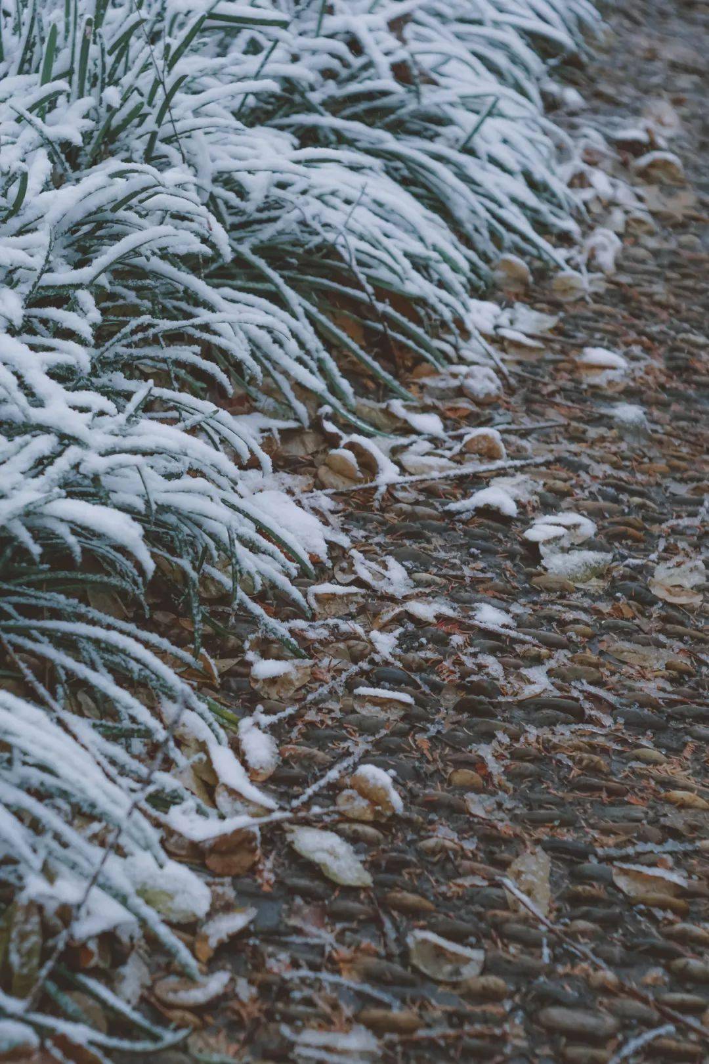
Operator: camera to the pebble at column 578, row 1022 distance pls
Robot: Maybe 0.937 m.
